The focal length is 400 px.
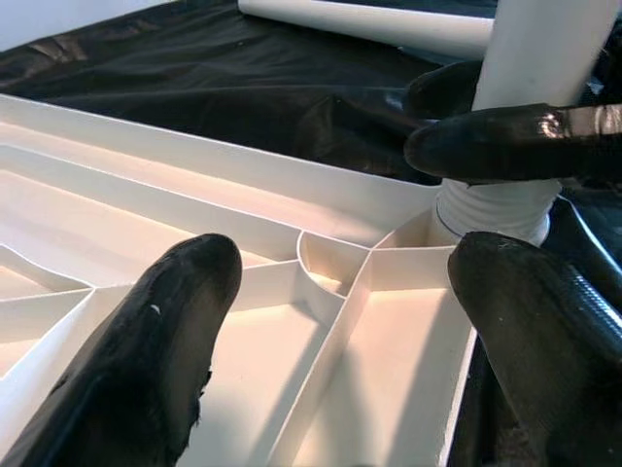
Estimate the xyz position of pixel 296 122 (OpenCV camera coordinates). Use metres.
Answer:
(-0.014, -0.083, 0.298)

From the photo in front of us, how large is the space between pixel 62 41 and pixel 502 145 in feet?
1.775

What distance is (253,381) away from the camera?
16.9 centimetres

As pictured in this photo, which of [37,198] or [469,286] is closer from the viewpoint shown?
[469,286]

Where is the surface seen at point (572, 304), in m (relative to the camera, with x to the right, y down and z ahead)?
(0.042, 0.012, 0.063)

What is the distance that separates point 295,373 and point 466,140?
11.6 cm

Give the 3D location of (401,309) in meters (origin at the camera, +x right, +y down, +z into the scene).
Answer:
(0.040, 0.036, 0.184)

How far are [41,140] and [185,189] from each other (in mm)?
142

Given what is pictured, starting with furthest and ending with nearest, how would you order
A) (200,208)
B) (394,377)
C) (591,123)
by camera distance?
(200,208), (394,377), (591,123)

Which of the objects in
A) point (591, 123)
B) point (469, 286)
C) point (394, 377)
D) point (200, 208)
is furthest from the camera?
point (200, 208)

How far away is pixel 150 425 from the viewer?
60 millimetres

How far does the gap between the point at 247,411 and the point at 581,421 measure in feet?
0.424

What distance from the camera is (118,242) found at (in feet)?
0.741

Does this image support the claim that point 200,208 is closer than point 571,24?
No

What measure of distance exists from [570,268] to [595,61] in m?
0.104

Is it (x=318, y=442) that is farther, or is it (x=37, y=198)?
(x=37, y=198)

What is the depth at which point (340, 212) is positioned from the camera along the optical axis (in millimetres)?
231

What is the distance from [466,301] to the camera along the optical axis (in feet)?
0.318

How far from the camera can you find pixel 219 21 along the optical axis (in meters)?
0.560

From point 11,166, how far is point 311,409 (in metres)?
0.274

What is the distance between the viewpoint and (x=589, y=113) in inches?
4.87

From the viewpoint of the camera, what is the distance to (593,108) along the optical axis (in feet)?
0.406

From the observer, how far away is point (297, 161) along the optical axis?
0.225 meters
